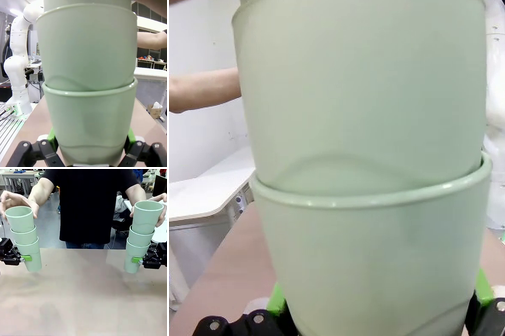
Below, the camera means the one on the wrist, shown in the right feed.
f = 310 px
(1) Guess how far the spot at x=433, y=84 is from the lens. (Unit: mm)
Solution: ~68 mm
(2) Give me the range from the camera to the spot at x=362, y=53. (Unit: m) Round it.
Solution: ~0.06 m
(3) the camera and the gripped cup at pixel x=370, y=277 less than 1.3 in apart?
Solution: no
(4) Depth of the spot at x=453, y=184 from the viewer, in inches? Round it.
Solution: ~3 in
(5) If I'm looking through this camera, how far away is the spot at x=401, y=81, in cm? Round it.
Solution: ~7 cm
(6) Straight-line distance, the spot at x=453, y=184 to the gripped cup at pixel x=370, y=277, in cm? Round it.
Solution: ~3 cm
